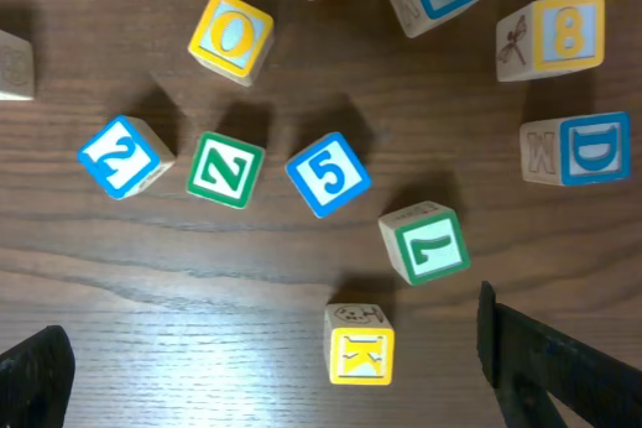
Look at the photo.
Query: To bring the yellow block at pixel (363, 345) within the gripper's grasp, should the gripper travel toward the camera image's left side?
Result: no
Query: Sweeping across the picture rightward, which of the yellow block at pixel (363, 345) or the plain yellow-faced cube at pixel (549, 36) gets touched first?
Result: the yellow block
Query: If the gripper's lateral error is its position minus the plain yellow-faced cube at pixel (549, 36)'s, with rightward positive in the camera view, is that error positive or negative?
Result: negative
